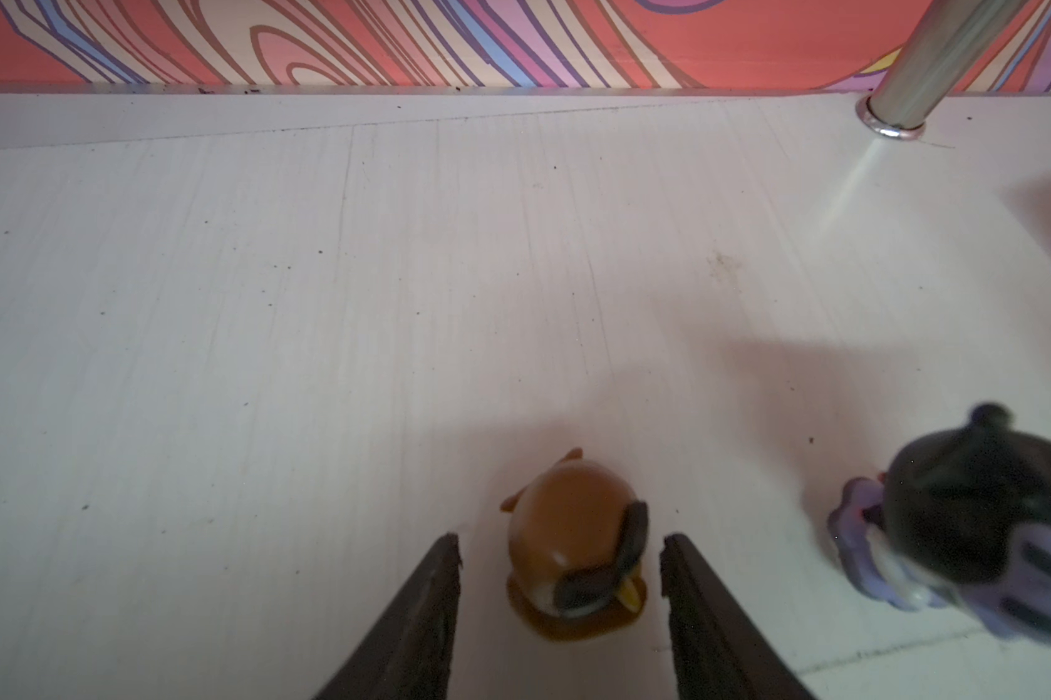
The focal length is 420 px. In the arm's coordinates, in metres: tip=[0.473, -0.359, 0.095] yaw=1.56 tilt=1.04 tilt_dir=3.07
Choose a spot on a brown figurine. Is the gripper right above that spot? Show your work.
Brown figurine: pixel (569, 514)
Where the gripper would land: (560, 559)
Gap right in the image ≈ -0.001 m
Gap up in the image ≈ 0.004 m
Image right, in the arm's axes = (cos(yaw), sin(yaw)) = (cos(1.56), sin(1.56)) = (0.011, 1.000)
Image up, in the arm's axes = (-sin(yaw), cos(yaw)) = (-1.000, 0.011)
Move = gap right · image right + gap up · image up = -0.001 · (0.011, 1.000) + 0.004 · (-1.000, 0.011) = (-0.004, -0.001) m
Target = tip + move = (0.473, -0.359) + (-0.004, -0.001) = (0.469, -0.360) m
Length of the move = √((-0.004)² + (-0.001)²) = 0.004 m
Lined up (within 0.02 m)? 0.004 < 0.02, so yes
